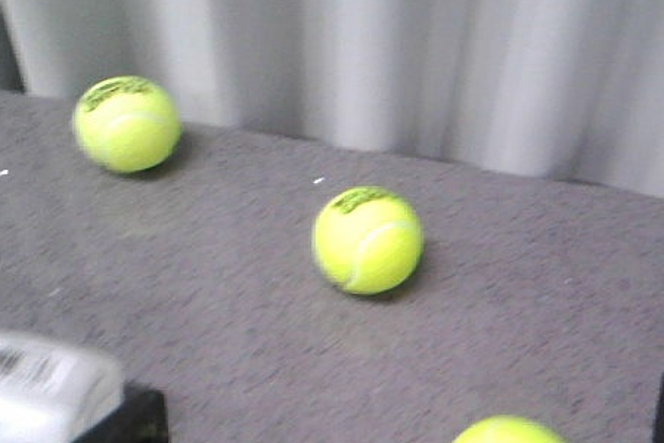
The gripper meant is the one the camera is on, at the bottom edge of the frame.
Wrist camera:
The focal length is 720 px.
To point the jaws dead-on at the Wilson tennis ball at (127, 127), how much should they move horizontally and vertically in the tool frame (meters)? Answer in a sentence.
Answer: Aligning the claw with the Wilson tennis ball at (127, 127) in the gripper's own frame takes 0.191 m to the left and 0.035 m down.
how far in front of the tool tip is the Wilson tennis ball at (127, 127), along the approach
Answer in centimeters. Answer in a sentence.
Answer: The remaining forward travel before the fingers are even with the Wilson tennis ball at (127, 127) is 39.2 cm.
